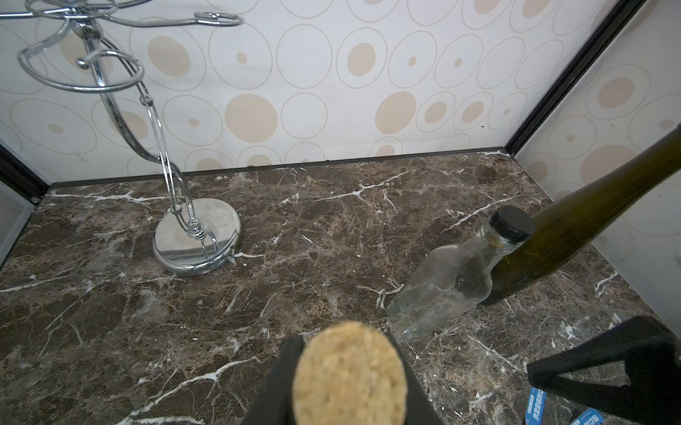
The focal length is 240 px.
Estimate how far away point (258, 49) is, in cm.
41.4
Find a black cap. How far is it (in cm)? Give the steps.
Location: (511, 222)
Opposite edges: (501, 235), (524, 211)
Size in pixels = sqrt((524 - 501)^2 + (235 - 211)^2) = 33 px
Physical size: about 2.7 cm
Depth = focal length * physical size / size in pixels = 240 * 2.7 / 33 = 19.6 cm
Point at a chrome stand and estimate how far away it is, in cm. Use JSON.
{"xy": [197, 233], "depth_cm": 41.4}
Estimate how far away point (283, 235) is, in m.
0.460
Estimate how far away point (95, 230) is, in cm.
42.4
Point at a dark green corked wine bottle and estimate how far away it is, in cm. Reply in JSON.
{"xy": [571, 222], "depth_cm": 27.6}
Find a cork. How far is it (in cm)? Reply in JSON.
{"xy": [348, 379], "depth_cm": 5.9}
